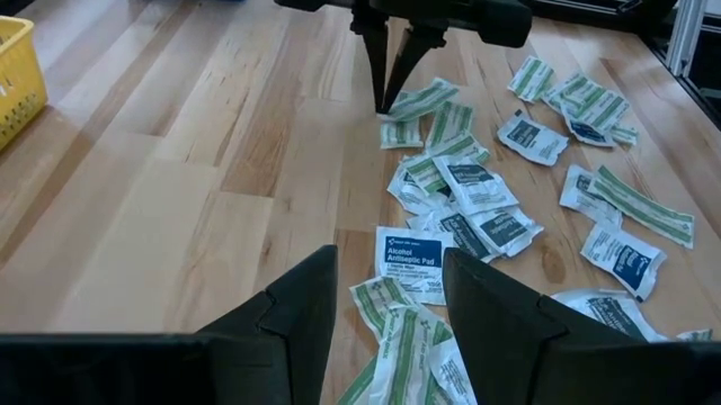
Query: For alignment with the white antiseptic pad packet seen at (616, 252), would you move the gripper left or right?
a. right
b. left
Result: a. right
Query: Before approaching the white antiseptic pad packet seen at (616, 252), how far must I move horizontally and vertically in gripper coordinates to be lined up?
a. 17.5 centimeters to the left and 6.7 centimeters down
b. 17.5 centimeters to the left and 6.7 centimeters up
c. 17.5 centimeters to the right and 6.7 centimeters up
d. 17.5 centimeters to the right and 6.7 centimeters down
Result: d. 17.5 centimeters to the right and 6.7 centimeters down
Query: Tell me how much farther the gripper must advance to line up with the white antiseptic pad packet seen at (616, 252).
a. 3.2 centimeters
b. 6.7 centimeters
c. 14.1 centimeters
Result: c. 14.1 centimeters
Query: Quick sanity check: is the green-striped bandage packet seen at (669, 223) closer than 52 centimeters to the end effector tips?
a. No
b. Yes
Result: b. Yes
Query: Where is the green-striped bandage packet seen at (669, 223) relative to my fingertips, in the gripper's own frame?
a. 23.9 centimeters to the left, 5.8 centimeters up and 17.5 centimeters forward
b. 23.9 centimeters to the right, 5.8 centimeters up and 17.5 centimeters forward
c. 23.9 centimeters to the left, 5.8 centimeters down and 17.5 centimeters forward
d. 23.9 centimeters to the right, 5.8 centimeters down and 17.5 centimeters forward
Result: d. 23.9 centimeters to the right, 5.8 centimeters down and 17.5 centimeters forward
